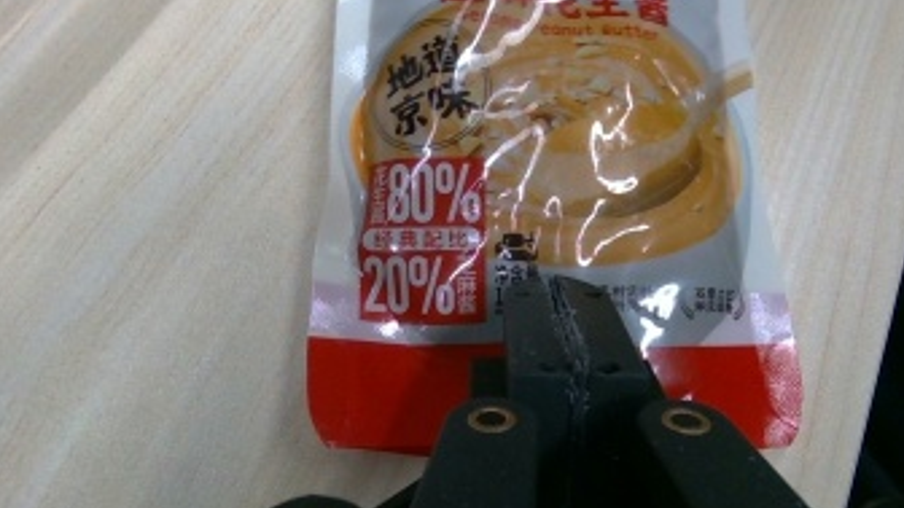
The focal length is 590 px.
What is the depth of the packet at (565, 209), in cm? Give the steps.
Actual size ≈ 9.2 cm
Opposite edges: (324, 209), (762, 209)
Size in the image = 762 − 324 = 438 px
Distance from the camera = focal length × actual size ÷ size in the image = 590 × 9.2 ÷ 438 = 12.4 cm
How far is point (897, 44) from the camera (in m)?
0.15
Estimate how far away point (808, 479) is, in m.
0.12
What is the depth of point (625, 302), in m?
0.10
